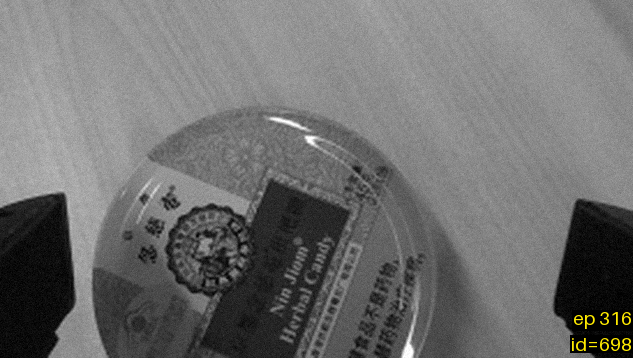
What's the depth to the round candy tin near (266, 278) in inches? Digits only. 4.0
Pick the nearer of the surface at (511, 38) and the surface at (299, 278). surface at (299, 278)
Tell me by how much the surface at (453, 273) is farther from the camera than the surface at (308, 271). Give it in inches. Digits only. 1.0
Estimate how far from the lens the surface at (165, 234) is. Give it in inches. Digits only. 4.0
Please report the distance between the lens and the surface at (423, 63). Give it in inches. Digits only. 5.3
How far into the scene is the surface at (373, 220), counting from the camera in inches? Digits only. 4.1
